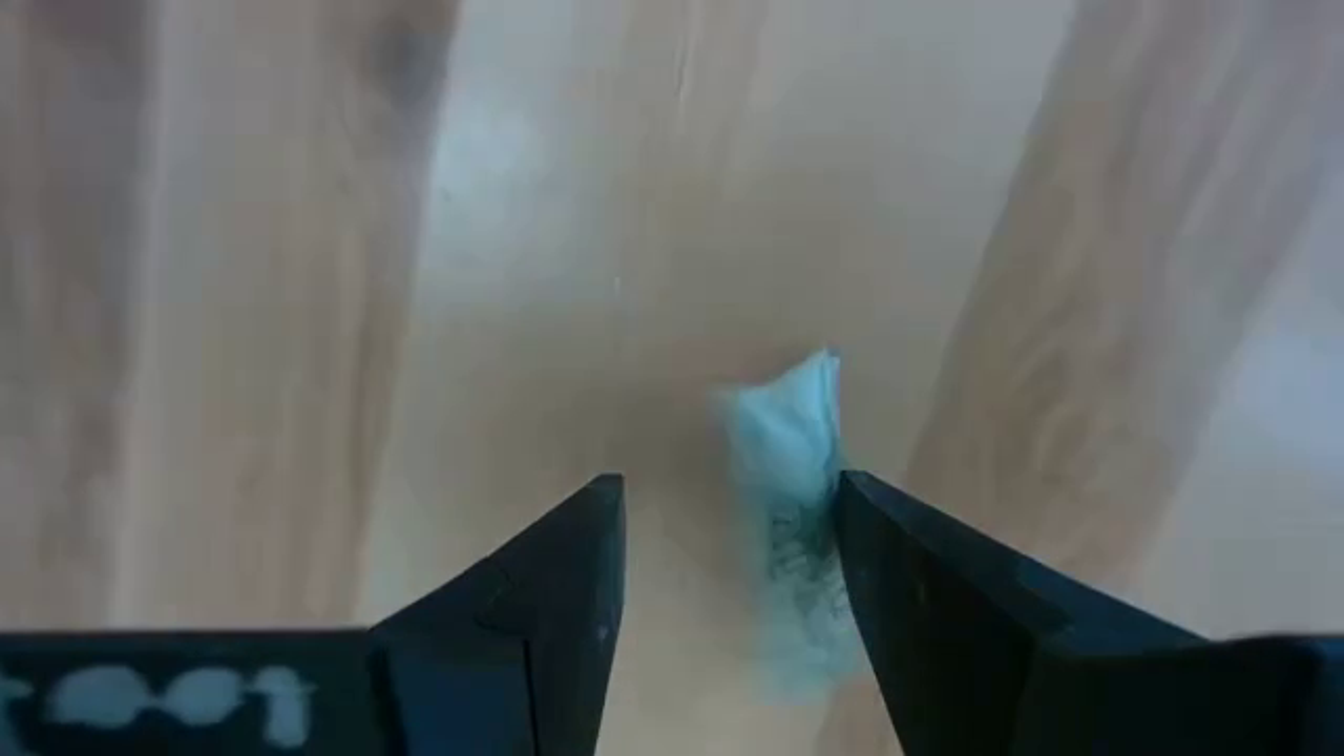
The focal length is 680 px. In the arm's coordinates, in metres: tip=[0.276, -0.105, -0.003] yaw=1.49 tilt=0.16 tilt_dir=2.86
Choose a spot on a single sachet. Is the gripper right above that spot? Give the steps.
Single sachet: at (788, 431)
Spot straight below the gripper: (734, 487)
Error right in the picture ≈ 0.008 m
Error up in the picture ≈ 0.010 m
Picture right, in the arm's axes = (cos(yaw), sin(yaw)) = (cos(1.49), sin(1.49)) = (0.081, 0.997)
Picture up, in the arm's axes = (-sin(yaw), cos(yaw)) = (-0.997, 0.081)
Move = error right × picture right + error up × picture up = 0.008 × (0.081, 0.997) + 0.010 × (-0.997, 0.081) = (-0.009, 0.009) m
Target = tip + move = (0.276, -0.105) + (-0.009, 0.009) = (0.267, -0.096) m
Length of the move = √((-0.009)² + 0.009²) = 0.013 m
Lined up (within 0.02 m)? 0.013 < 0.02, so yes
